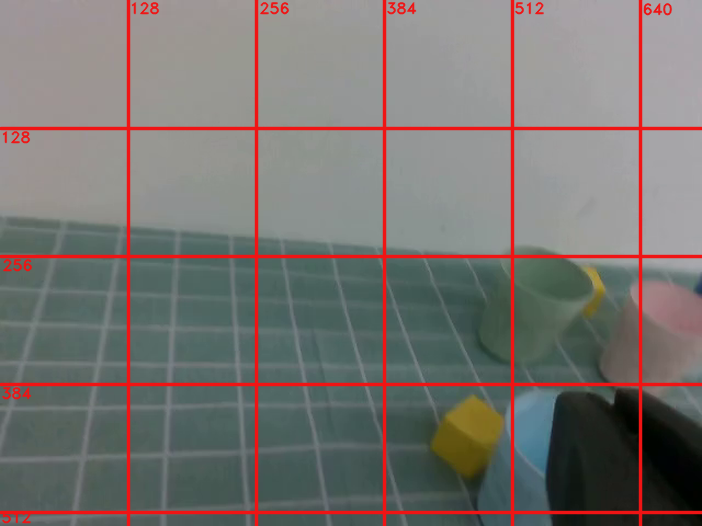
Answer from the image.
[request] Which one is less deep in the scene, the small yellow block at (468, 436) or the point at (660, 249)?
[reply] The small yellow block at (468, 436).
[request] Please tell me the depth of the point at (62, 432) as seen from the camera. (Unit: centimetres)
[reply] 42.4cm.
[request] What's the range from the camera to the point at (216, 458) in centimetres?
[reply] 43.3cm.
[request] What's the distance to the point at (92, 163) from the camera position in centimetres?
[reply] 58.4cm.
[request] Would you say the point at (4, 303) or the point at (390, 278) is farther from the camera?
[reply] The point at (390, 278).
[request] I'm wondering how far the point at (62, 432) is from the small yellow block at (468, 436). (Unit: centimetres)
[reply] 26.1cm.
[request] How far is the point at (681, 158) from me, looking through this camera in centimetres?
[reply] 69.3cm.
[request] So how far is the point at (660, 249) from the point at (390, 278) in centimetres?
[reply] 34.1cm.
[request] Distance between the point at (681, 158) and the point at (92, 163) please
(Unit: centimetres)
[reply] 57.5cm.
